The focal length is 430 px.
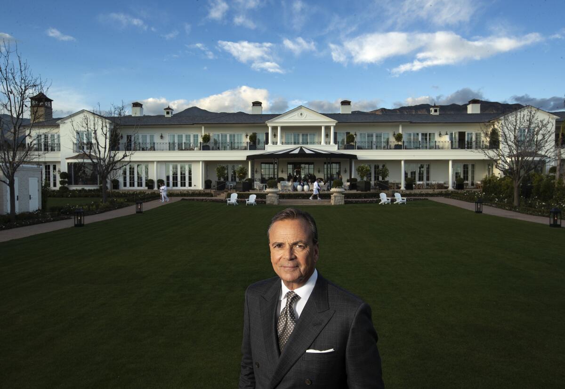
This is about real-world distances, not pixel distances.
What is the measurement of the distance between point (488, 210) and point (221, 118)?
1147 inches

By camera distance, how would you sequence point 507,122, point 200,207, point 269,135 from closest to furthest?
point 200,207
point 507,122
point 269,135

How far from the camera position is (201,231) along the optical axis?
1483 cm

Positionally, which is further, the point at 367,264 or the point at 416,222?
the point at 416,222

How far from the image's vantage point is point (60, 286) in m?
7.61

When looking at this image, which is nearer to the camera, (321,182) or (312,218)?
(312,218)

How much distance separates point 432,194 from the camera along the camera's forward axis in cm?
3422

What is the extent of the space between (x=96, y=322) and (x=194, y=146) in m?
38.7

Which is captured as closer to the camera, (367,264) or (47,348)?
(47,348)

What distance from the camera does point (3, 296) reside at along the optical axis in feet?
23.0

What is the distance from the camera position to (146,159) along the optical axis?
4138 cm

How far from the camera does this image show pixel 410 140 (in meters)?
43.4

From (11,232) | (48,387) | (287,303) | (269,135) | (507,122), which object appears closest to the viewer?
(287,303)

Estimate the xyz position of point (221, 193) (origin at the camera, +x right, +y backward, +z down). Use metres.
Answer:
(-5.02, -35.31, -0.08)

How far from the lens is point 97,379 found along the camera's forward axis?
14.1ft

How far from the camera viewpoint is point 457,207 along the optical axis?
947 inches

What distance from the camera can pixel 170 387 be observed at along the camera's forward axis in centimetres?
416

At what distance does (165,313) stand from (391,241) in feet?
26.3

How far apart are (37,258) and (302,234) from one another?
978 centimetres

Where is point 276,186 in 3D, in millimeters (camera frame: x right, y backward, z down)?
(-460, -31047, -545)

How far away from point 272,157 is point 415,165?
1594cm

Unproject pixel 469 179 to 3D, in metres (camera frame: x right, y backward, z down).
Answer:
(18.74, -42.94, -1.51)

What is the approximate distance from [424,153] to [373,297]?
36286mm
